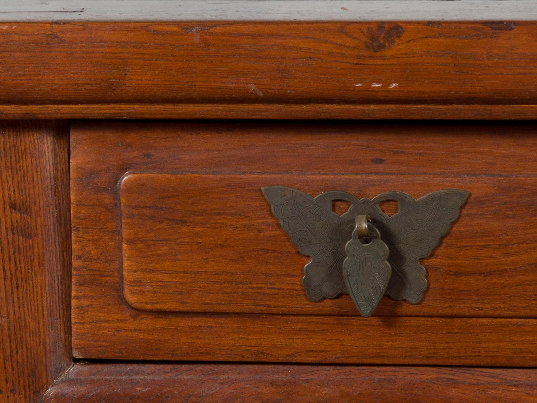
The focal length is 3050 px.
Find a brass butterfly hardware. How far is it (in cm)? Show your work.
Pixel: (365, 240)
Opposite edges: (289, 239), (440, 242)
Size in the image = sqrt((440 - 289)**2 + (242 - 239)**2) = 151 px
True size ~ 7.5 cm
Distance from the camera = focal length * true size / size in the image = 3050 * 7.5 / 151 = 151.5 cm
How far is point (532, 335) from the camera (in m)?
1.536
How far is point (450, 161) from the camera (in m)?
1.525
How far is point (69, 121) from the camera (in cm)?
155.2
